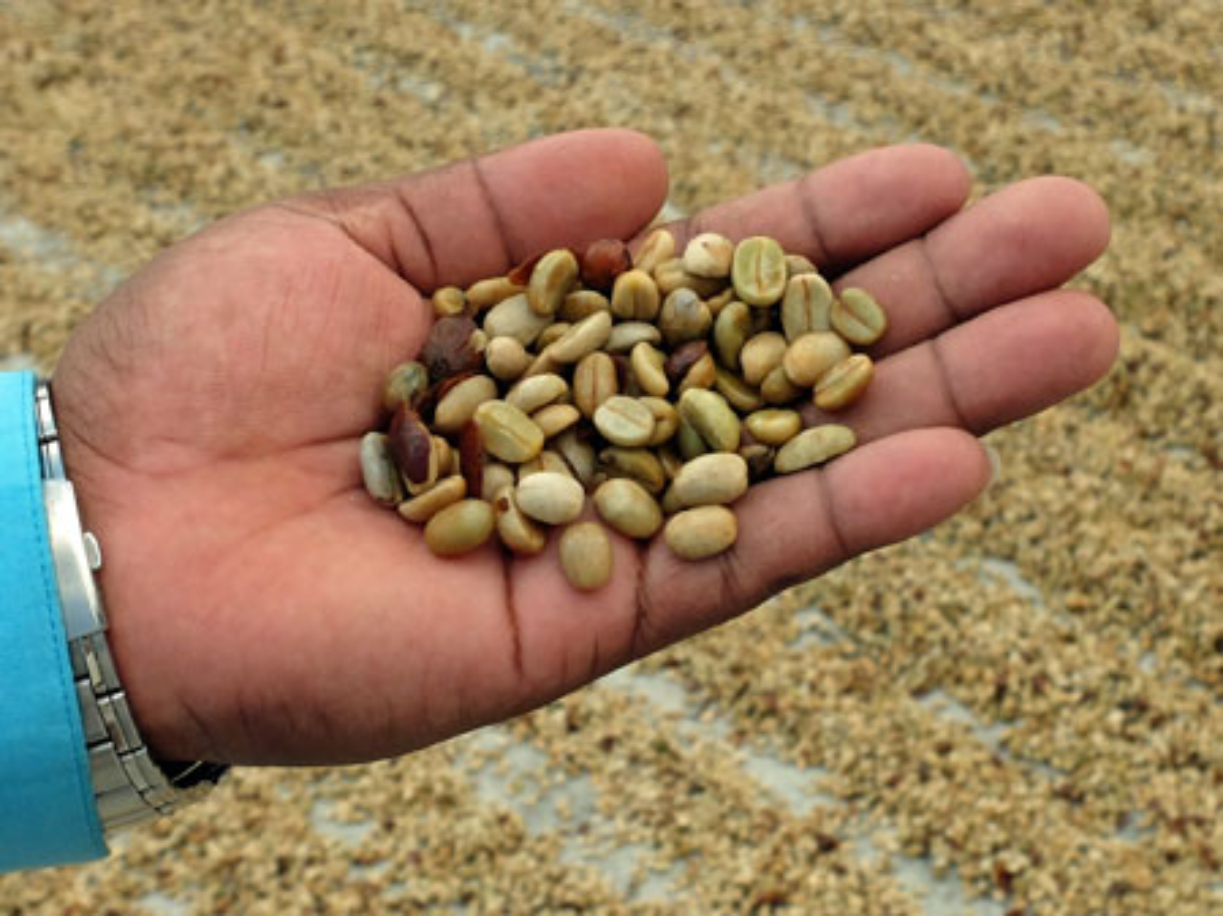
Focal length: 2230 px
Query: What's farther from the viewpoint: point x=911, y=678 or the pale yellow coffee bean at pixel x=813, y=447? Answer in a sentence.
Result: Point x=911, y=678 sits farther back.
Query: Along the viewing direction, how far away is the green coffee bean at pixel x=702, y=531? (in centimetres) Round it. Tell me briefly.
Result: Around 37cm.
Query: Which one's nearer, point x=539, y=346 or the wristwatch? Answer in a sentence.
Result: The wristwatch is closer to the camera.
